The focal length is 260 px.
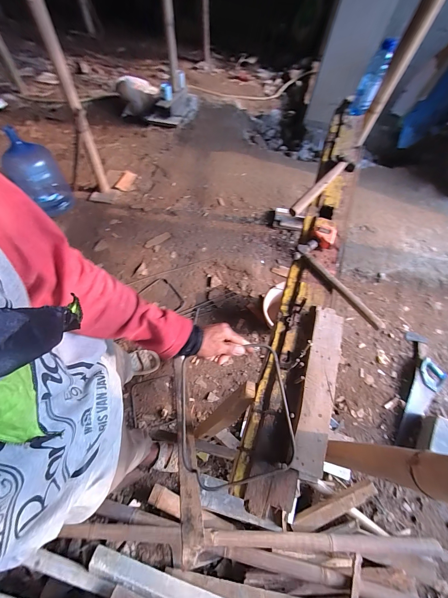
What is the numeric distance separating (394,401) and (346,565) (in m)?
0.754

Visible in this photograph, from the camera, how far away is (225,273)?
166.1cm

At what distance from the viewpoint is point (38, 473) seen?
0.793 ft

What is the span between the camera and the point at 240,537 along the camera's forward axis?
97.0 centimetres

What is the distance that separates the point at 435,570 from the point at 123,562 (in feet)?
4.076

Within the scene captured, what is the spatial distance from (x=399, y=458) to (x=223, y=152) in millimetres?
2722

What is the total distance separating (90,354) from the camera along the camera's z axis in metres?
0.368

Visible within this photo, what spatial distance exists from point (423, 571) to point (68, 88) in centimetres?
281.5

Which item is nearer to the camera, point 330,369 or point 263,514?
point 263,514

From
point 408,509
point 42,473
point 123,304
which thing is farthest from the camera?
point 408,509

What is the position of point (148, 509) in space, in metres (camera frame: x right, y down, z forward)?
(-0.315, 0.879, 1.090)

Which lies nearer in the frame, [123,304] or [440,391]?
[123,304]

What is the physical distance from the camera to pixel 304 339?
57.5 centimetres

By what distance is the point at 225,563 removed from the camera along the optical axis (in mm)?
1017

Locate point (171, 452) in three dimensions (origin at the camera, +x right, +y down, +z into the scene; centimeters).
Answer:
(-23.5, 68.9, 116.7)

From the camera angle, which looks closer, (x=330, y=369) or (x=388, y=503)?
(x=330, y=369)

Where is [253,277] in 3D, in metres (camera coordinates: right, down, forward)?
(0.186, -0.136, 1.642)

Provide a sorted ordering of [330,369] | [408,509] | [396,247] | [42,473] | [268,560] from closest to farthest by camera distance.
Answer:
1. [42,473]
2. [330,369]
3. [268,560]
4. [408,509]
5. [396,247]

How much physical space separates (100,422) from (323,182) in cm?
84.1

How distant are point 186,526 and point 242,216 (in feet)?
5.764

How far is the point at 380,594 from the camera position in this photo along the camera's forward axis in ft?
3.083

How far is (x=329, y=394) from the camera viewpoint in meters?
0.513

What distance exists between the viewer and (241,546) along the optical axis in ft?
3.135
